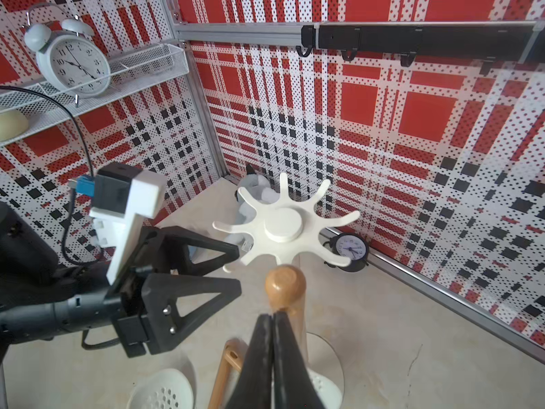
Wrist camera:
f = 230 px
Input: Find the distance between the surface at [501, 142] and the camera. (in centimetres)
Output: 33 cm or so.
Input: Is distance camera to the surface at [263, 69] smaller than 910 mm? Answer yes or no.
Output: yes
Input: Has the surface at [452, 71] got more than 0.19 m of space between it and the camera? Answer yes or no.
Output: yes
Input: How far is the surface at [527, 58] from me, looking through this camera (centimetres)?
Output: Its depth is about 24 cm.
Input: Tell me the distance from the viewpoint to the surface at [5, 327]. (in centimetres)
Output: That's 20 cm.
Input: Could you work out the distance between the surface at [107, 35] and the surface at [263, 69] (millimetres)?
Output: Roughly 381 mm in a straight line.
